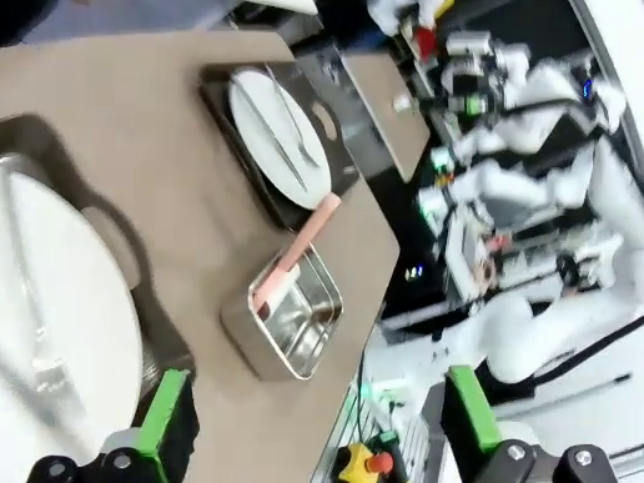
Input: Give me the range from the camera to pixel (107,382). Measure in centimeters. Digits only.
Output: 32.4
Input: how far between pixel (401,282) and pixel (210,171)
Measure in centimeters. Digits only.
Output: 230.9
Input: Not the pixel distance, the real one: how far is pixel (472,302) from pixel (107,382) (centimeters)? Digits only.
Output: 201.1
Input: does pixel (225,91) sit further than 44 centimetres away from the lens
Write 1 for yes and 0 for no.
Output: 1
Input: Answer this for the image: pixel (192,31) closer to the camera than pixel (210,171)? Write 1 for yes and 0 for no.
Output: 0
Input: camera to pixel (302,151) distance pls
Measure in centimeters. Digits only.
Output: 79.4
